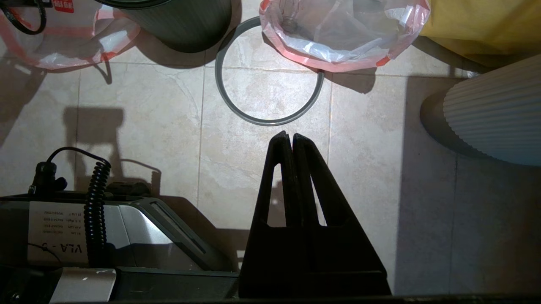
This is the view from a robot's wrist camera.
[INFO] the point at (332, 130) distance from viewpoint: 64.2 cm
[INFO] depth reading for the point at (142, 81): 65.5 cm
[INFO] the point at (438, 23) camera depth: 53.7 cm
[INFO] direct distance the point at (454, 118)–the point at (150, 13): 56.7 cm
